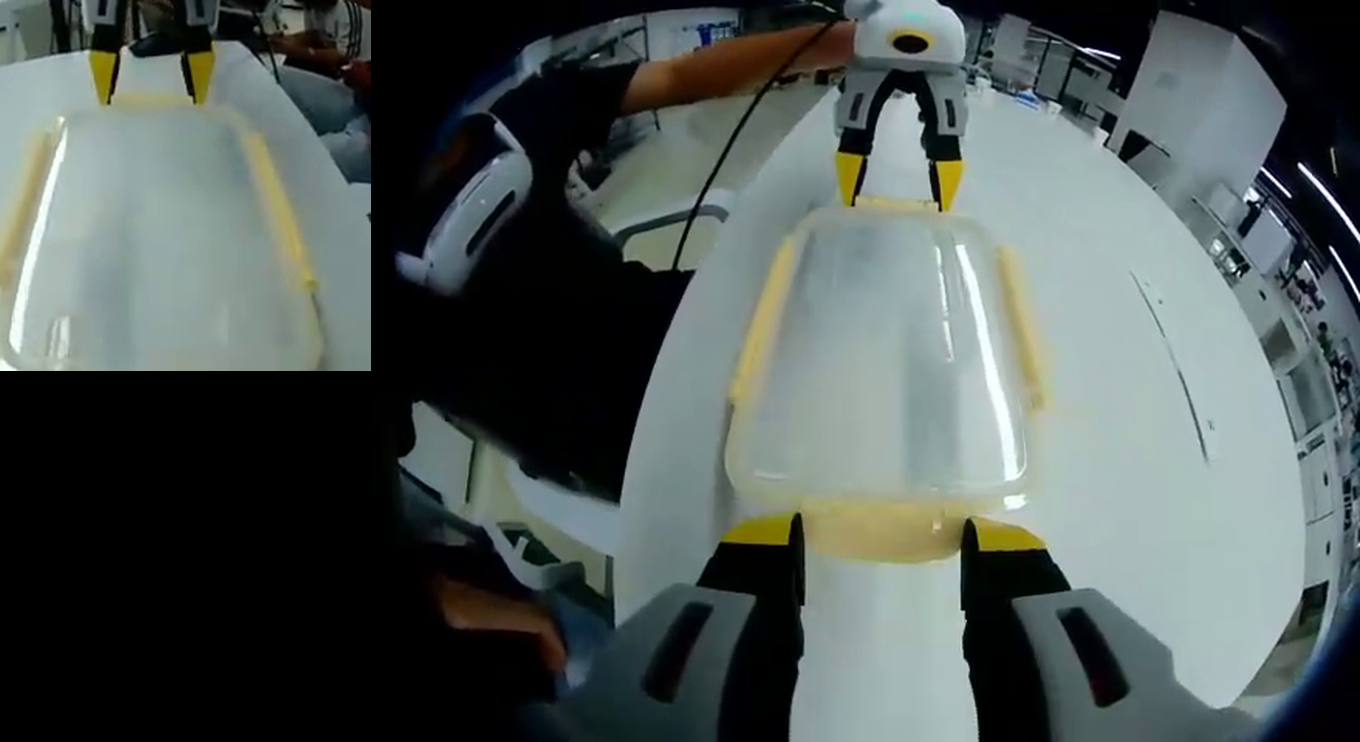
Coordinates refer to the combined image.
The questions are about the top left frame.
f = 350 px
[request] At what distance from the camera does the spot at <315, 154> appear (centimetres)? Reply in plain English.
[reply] Along the camera's viewing axis, the spot at <315, 154> is 35.9 centimetres out.
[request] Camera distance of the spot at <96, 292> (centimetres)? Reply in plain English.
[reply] The spot at <96, 292> sits 18.7 centimetres from the camera.
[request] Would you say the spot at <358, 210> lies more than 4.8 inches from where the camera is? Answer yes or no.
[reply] yes
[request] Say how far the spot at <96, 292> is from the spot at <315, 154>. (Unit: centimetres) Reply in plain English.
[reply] Straight-line distance, the spot at <96, 292> to the spot at <315, 154>: 27.5 centimetres.
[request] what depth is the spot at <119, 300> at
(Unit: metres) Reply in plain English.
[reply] Looking through the camera, the spot at <119, 300> is about 0.184 metres away.
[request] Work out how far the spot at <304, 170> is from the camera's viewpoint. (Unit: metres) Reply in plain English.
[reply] The spot at <304, 170> sits 0.337 metres from the camera.
